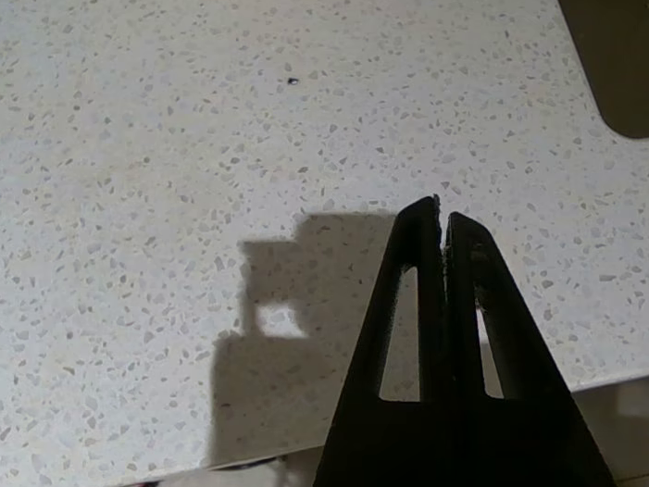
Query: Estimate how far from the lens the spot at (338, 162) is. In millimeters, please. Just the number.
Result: 266
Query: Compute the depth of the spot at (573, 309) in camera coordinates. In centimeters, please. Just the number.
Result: 24
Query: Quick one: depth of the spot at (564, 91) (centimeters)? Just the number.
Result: 27
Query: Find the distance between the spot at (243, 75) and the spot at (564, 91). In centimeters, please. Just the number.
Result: 15
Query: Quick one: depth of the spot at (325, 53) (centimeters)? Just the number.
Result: 28
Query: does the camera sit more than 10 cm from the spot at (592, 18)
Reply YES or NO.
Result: YES
